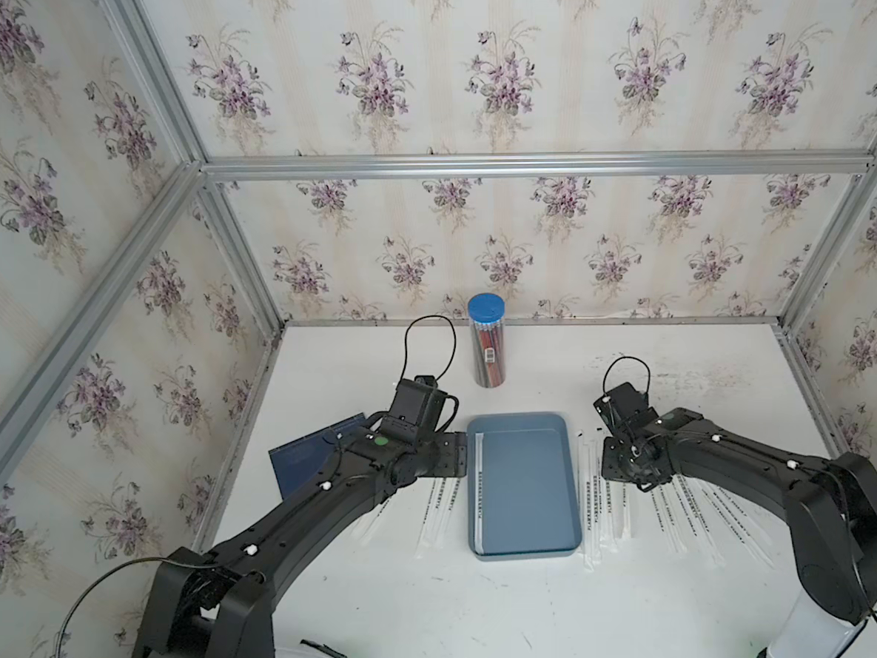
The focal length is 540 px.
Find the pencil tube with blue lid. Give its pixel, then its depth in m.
(487, 311), 0.983 m
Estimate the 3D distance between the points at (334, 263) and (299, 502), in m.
0.749
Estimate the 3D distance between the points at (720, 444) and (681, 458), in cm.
5.0
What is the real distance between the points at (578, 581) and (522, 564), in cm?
9.5
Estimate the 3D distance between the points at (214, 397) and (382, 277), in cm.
40.9
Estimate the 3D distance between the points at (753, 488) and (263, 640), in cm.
47.5
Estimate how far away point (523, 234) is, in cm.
111.3
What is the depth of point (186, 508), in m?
0.942
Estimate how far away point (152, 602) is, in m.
0.429
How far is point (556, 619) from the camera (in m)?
0.828
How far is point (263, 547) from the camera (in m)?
0.462
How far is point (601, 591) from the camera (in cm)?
86.2
